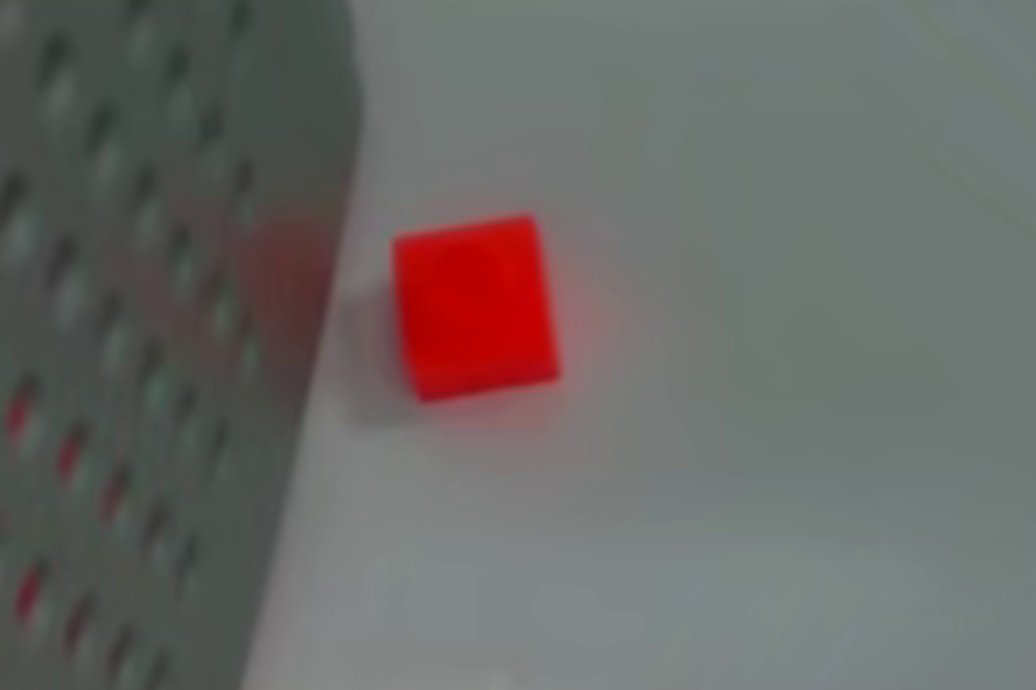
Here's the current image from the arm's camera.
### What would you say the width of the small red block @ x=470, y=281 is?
1.5 centimetres

